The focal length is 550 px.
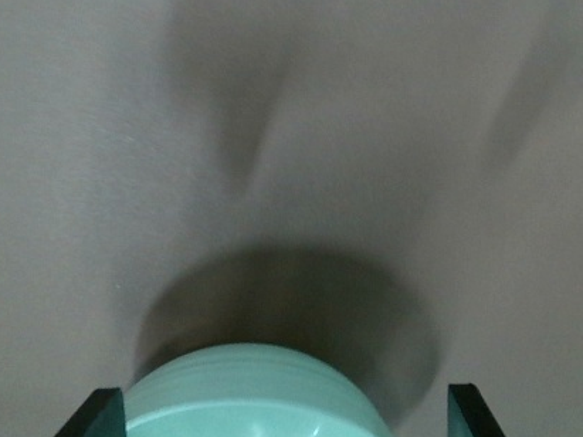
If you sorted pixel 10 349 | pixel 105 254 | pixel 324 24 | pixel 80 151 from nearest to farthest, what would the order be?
pixel 324 24 → pixel 80 151 → pixel 105 254 → pixel 10 349

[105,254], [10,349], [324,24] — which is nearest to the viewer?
[324,24]

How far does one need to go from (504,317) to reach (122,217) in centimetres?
16.5

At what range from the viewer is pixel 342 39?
6.96 inches

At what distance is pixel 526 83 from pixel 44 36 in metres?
0.16

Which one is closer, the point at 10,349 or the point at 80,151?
the point at 80,151

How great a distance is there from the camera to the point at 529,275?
22.6 cm

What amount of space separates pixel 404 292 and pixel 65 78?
0.15 metres

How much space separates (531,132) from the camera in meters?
0.19

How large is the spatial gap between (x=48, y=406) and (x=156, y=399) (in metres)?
0.11

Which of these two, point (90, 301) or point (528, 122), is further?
point (90, 301)

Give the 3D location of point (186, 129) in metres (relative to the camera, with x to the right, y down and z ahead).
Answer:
(-0.036, -0.031, 0.193)

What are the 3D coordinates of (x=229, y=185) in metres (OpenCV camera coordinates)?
(-0.023, -0.012, 0.204)

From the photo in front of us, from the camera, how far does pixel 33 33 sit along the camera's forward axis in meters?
0.18

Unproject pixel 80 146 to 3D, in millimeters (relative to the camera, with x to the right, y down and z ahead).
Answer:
(-74, -25, 196)

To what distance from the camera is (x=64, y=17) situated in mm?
174

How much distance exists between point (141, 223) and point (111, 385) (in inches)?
3.40

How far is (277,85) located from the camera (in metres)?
0.18

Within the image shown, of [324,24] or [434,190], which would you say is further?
[434,190]

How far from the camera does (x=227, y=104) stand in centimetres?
18.8

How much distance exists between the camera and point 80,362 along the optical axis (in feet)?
0.81

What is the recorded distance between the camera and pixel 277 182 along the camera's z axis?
0.20 m

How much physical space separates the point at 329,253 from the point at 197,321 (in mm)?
64
